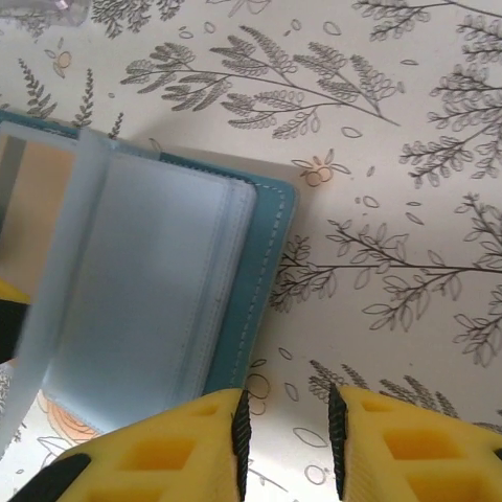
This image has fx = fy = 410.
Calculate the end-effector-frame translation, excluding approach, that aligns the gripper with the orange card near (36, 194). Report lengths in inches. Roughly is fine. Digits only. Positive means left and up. [4, 1]
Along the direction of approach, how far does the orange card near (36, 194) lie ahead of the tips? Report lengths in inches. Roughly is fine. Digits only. 3
